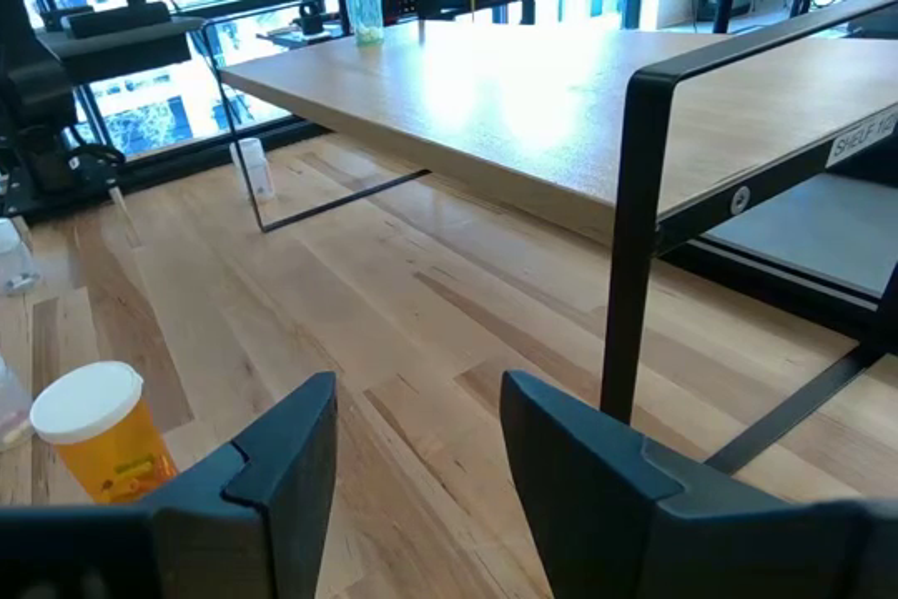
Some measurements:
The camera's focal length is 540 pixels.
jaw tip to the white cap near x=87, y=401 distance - 7.2 in
